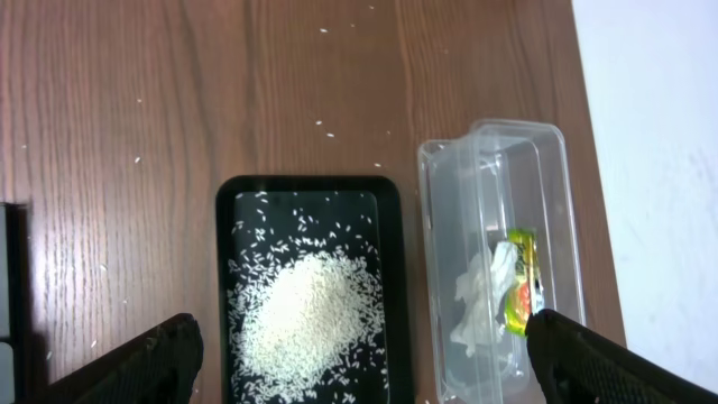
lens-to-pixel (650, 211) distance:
524 millimeters.
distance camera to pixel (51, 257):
307 millimeters.
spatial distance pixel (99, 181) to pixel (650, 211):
687 millimeters.
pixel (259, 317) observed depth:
363 millimeters.
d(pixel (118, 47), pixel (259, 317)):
293 millimeters.
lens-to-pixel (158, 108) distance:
352 millimeters.
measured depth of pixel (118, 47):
344 millimeters.
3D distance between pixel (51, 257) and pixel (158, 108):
160 millimeters.
